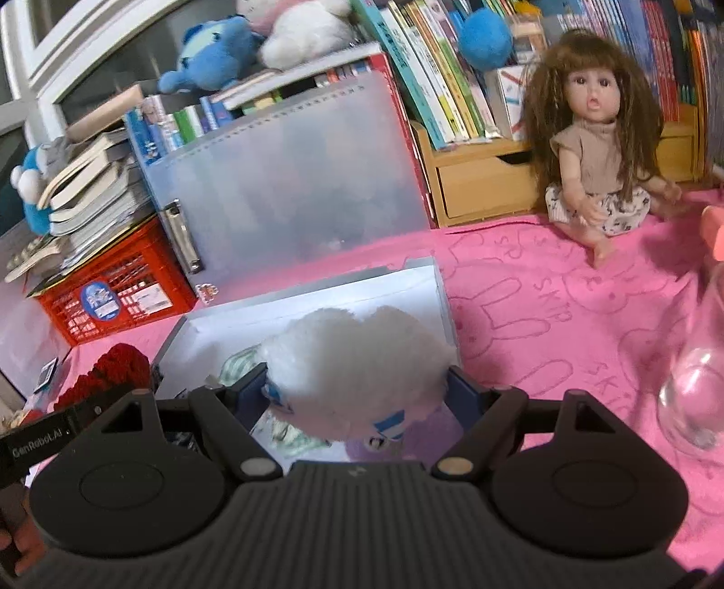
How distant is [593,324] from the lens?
225mm

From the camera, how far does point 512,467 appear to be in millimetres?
53

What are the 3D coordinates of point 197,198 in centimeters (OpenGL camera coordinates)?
(-20.3, 11.4, -38.3)

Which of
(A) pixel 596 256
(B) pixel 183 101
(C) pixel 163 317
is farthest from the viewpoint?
(C) pixel 163 317

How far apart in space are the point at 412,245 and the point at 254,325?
7.87 inches

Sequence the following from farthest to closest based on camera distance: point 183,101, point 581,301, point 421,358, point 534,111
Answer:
point 183,101, point 534,111, point 581,301, point 421,358

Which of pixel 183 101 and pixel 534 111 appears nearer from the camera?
pixel 534 111

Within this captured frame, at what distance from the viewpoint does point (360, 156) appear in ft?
1.212

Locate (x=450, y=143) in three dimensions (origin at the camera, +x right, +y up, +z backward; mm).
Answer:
(126, 198, -417)

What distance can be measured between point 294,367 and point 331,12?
0.448m

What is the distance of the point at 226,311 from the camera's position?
0.360 metres

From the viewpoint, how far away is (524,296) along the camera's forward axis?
276 mm

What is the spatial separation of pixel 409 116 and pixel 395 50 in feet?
0.300

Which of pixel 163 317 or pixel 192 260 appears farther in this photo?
pixel 163 317

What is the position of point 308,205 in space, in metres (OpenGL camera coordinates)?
(-0.060, 0.101, -0.398)

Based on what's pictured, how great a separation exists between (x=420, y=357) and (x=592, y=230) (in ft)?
0.905

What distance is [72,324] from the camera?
0.488m

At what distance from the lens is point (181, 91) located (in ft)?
1.183

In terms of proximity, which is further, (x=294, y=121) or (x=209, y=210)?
(x=209, y=210)

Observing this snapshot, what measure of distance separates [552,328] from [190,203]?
42.2 cm

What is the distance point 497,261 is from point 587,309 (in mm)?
111

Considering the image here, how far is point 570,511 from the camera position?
3.8 centimetres

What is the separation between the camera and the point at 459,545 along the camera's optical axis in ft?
0.120
